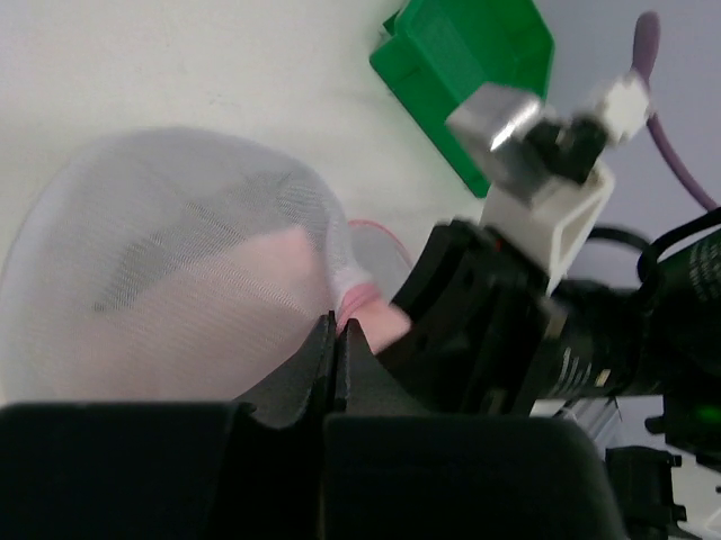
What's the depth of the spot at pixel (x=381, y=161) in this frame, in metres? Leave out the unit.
0.440
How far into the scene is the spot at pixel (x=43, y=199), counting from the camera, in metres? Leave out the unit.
0.233
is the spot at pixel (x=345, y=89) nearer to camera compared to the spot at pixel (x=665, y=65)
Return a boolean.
True
